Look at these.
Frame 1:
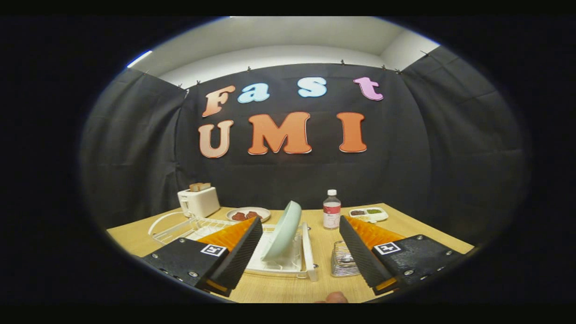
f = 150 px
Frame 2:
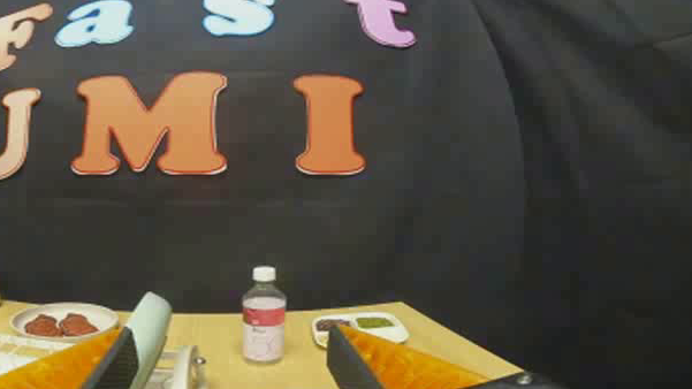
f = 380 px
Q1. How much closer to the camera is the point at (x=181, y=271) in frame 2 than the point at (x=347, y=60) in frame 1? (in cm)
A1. 14.2 centimetres

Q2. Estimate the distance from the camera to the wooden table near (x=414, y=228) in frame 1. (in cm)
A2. approximately 35.6 centimetres

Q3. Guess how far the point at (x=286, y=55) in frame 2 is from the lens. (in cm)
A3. approximately 81.3 centimetres

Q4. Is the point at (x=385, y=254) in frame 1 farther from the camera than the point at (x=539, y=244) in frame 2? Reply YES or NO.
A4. NO

